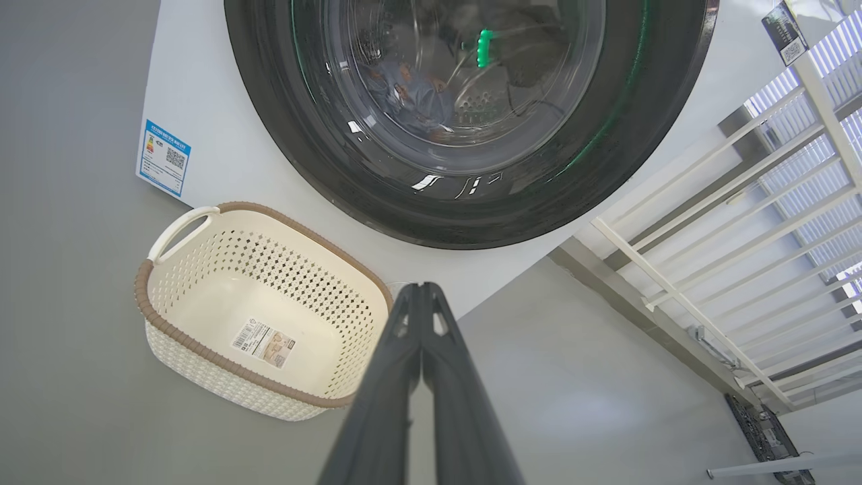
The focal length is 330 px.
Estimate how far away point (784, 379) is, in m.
1.578
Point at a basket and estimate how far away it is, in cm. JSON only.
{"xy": [264, 307], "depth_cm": 50.8}
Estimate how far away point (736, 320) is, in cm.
149.8
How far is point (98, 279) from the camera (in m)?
0.403
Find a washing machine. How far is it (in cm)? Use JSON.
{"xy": [441, 125], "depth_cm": 42.3}
